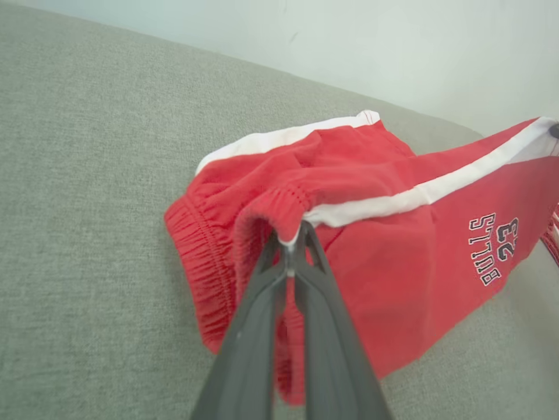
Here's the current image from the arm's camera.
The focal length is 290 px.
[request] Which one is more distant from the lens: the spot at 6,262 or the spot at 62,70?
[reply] The spot at 62,70 sits farther back.
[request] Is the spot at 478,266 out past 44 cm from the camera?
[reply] No
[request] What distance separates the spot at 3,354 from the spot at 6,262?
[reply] About 4.4 cm.
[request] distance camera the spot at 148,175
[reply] Maybe 19.3 cm.
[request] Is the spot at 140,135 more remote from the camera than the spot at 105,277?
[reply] Yes
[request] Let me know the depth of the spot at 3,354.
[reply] 11.7 cm.
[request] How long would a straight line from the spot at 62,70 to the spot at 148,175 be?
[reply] The distance is about 12.6 cm.
